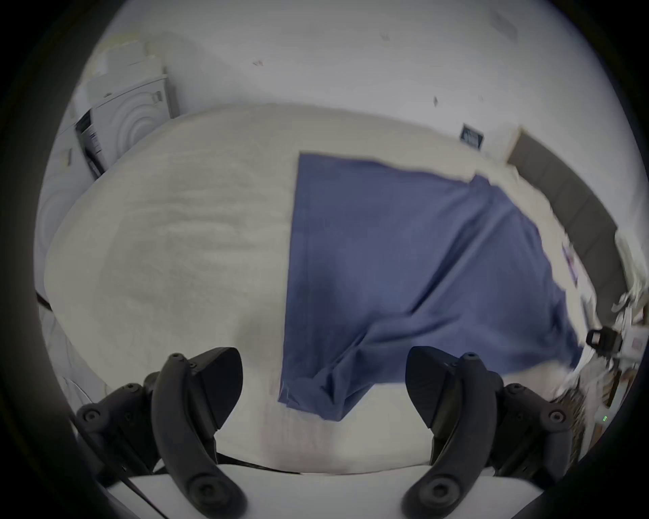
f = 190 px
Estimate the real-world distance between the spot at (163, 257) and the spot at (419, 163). Approximately 0.477 meters
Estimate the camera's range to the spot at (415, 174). Approximately 0.309 meters
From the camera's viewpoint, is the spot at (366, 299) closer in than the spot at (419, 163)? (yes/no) Yes
